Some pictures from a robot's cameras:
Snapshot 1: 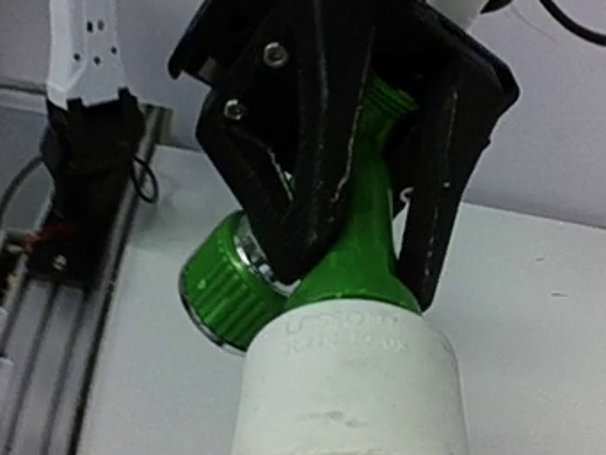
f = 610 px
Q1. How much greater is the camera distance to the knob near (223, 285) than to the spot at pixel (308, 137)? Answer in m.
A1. Something like 0.032 m.

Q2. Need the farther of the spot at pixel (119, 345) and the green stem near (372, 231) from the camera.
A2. The spot at pixel (119, 345) is further away.

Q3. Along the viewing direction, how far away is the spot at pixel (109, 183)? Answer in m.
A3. About 0.580 m from the camera.

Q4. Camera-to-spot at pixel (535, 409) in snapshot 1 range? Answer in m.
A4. It's roughly 0.578 m from the lens.

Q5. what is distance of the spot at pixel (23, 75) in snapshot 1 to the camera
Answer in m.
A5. I'd say 0.722 m.

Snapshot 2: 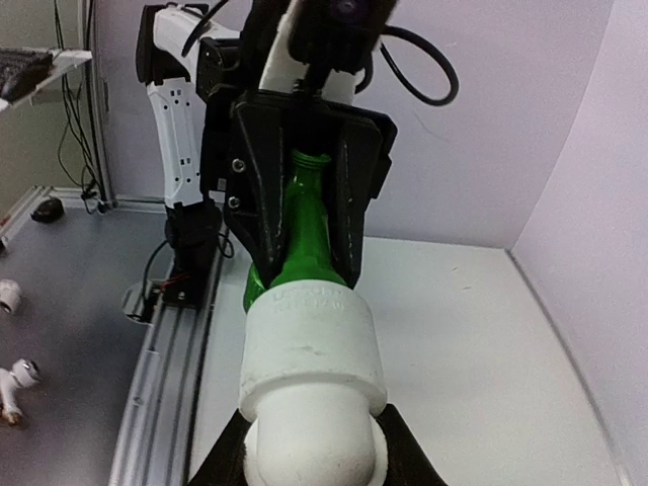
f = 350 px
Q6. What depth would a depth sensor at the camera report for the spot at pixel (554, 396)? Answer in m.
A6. About 0.503 m.

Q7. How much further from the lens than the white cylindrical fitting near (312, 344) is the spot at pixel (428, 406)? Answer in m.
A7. 0.405 m, approximately.

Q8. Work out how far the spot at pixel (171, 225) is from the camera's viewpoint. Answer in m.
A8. The depth is 0.512 m.

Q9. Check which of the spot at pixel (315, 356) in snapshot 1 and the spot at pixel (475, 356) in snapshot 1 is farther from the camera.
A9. The spot at pixel (475, 356) in snapshot 1 is deeper.

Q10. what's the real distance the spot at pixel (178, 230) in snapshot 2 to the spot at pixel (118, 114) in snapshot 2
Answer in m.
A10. Best guess: 0.334 m.

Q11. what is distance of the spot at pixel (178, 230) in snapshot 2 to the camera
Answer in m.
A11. Estimated at 0.507 m.

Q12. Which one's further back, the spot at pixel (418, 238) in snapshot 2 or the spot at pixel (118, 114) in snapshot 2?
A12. The spot at pixel (418, 238) in snapshot 2 is the farther one.

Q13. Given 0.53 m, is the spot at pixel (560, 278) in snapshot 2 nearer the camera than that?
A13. no

